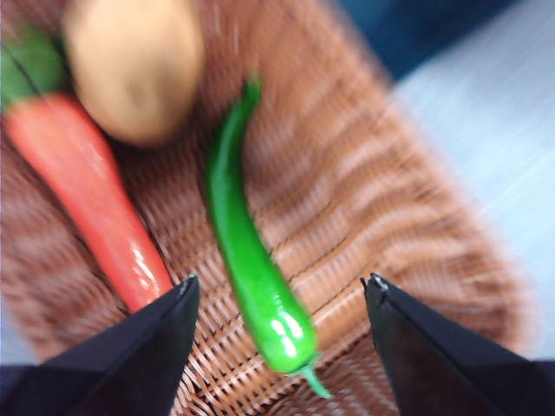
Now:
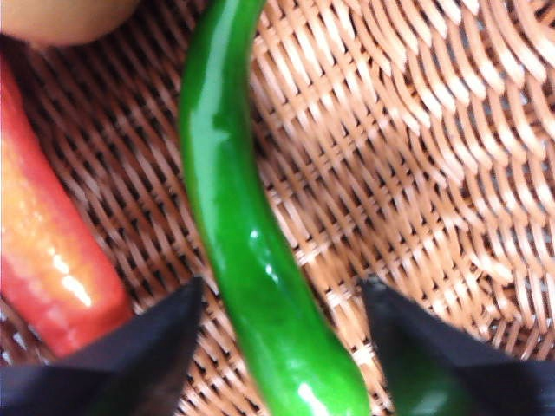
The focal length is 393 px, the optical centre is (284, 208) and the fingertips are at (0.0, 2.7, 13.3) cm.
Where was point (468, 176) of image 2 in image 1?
[367, 205]
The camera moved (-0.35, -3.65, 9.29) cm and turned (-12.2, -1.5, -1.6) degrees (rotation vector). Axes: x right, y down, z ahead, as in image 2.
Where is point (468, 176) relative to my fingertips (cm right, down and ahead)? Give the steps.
Same point in image 1: (367, 205)
Lens distortion: small
With the camera's turn undone = (367, 205) rotated by (12.2, 1.5, 1.6) degrees = (381, 122)
Disparity in x = 381 - 468 = -87 px
Pixels from centre = 381 - 284 = 97 px
Depth = (focal length · move right - pixels from centre · move ahead) / disparity = (393 · (-0.35) - 97 · 9.29) / (-87) = (-137.55 - 901.13) / (-87) = -1038.68 / (-87) = 11.9 cm
Right of the camera = (x - centre x) · depth / focal length = (468 - 284) · 11.9 / 393 = 5.6 cm
Down from the camera = (y - centre y) · depth / focal length = (176 - 208) · 11.9 / 393 = -1.0 cm
From the fingertips = (right, down, depth) - fingertips = (5.6, -1.0, 11.9) - (0.0, 2.7, 13.3) = (5.6, -3.7, -1.4) cm
Would closing now pinch that exact spot? no
